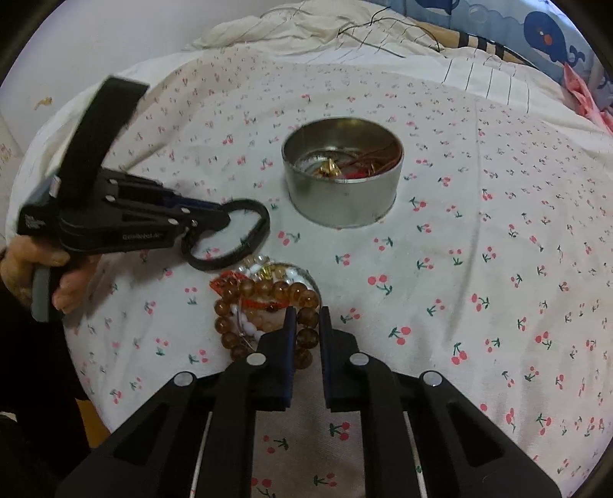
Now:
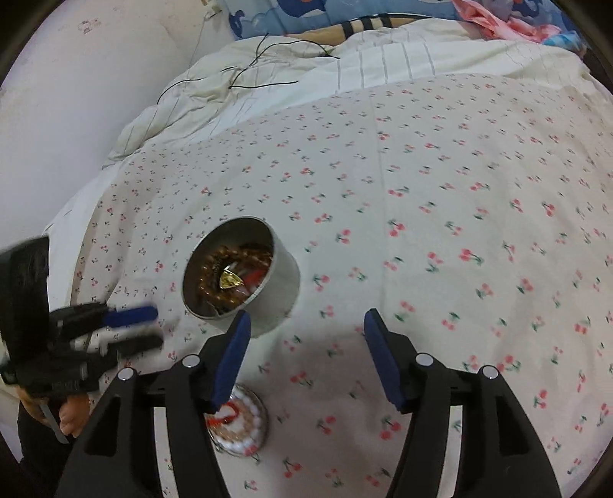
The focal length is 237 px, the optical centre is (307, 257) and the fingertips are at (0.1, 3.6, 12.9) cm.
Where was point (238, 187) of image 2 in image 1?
[340, 108]
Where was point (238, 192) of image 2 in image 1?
[341, 111]
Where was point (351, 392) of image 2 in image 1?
[431, 310]
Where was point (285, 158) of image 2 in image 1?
[391, 106]
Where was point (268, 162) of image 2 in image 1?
[374, 102]
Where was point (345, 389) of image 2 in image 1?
[428, 304]
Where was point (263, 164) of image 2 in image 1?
[369, 102]
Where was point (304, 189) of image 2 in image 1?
[408, 135]
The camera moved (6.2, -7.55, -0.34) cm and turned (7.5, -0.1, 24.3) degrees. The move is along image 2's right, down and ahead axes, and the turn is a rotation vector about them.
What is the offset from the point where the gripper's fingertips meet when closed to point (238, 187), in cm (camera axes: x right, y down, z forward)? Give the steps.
In image 1: (340, 108)
Lens distortion: noticeable, but triangulation still works here
With the camera's turn undone = (340, 108) rotated by (-7.5, 0.1, -24.3) degrees = (285, 147)
Parallax in x = 285 − 238 = 47 px
Pixels from centre = 285 − 307 = -22 px
Depth = (focal length × move right − pixels from centre × move ahead) ÷ parallax = (237 × 6.2 − (-22) × (-0.34)) ÷ 47 = (1469.4 − 7.48) ÷ 47 = 1461.92 ÷ 47 = 31.1 cm
Right of the camera ≈ -9.7 cm
Down from the camera ≈ -9.8 cm
From the fingertips = (right, down, depth) − fingertips = (-9.7, -9.8, 31.1) − (0.1, 3.6, 12.9) = (-9.8, -13.4, 18.2) cm
Would the fingertips close on that exact spot? no
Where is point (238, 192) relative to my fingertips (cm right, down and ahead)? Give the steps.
In image 1: (341, 111)
Lens distortion: noticeable, but triangulation still works here
With the camera's turn undone = (341, 111) rotated by (-7.5, 0.1, -24.3) degrees = (286, 149)
Parallax in x = 286 − 238 = 48 px
Pixels from centre = 286 − 307 = -21 px
Depth = (focal length × move right − pixels from centre × move ahead) ÷ parallax = (237 × 6.2 − (-21) × (-0.34)) ÷ 48 = (1469.4 − 7.14) ÷ 48 = 1462.26 ÷ 48 = 30.5 cm
Right of the camera ≈ -9.4 cm
Down from the camera ≈ -8.7 cm
From the fingertips = (right, down, depth) − fingertips = (-9.4, -8.7, 30.5) − (0.1, 3.6, 12.9) = (-9.5, -12.3, 17.6) cm
Would the fingertips close on that exact spot? no
